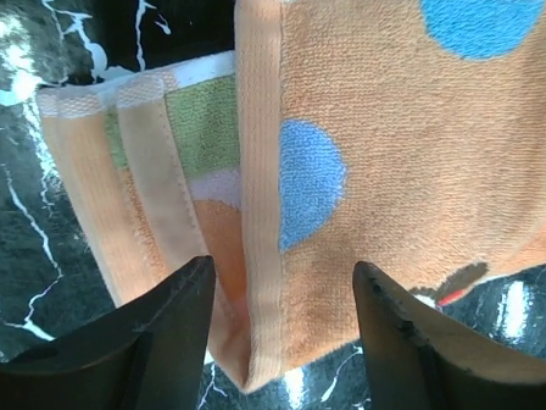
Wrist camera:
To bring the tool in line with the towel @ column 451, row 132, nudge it right.
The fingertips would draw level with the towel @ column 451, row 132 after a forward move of 0.044 meters.
